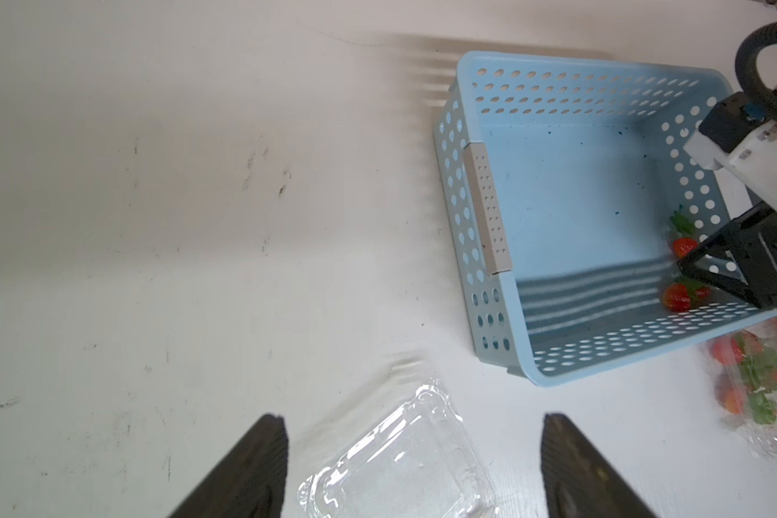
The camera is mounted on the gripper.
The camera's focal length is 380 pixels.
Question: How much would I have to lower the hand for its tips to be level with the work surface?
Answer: Roughly 0.178 meters

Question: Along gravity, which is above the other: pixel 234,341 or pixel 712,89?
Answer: Pixel 712,89

